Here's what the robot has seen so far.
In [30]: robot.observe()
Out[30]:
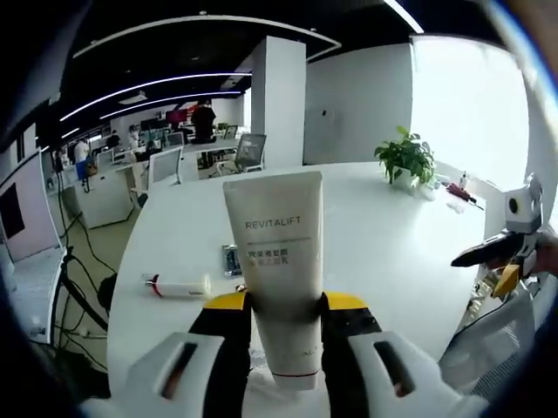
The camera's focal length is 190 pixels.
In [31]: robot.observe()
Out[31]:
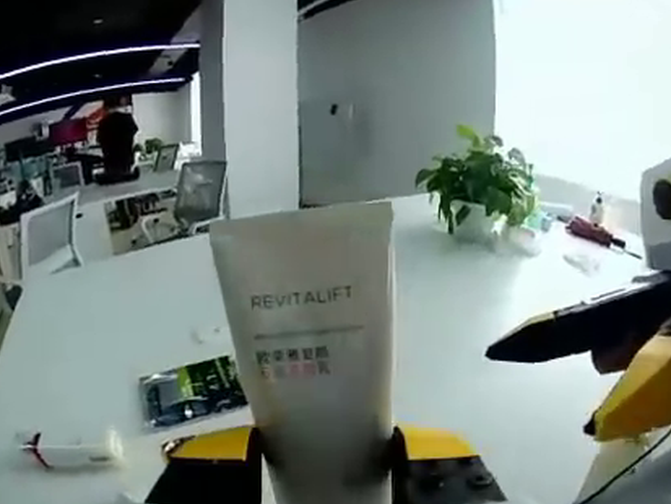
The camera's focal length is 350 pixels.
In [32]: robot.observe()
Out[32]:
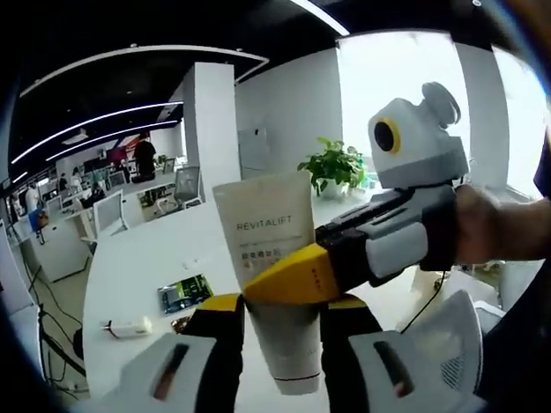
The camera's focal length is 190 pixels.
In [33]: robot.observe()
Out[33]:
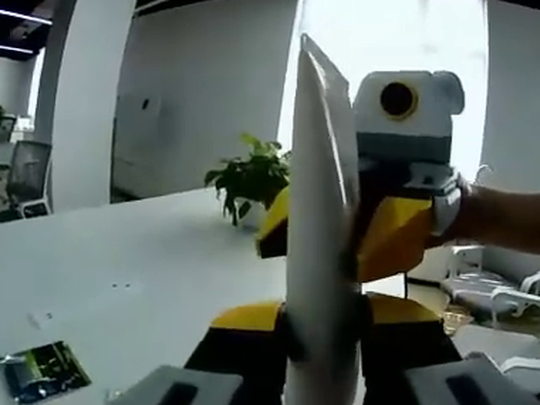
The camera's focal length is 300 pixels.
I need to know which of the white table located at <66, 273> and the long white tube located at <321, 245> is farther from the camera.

The white table.

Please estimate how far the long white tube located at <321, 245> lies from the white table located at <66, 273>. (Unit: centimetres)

77 centimetres.

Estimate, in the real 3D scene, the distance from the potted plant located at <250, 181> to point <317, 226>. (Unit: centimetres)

99 centimetres.

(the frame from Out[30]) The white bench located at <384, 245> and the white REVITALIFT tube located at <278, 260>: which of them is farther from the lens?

The white bench.

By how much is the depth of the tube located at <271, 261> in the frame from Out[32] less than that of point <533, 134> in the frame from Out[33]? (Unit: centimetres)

158 centimetres.

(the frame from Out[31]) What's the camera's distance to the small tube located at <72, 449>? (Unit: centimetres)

26 centimetres.

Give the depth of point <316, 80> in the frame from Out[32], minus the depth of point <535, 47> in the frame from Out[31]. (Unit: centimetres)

48 centimetres.

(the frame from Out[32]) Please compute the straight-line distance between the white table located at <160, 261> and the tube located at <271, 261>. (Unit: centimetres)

66 centimetres.

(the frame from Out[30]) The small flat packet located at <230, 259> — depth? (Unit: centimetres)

42 centimetres.

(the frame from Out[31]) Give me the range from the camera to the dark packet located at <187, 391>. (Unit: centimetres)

43 centimetres.

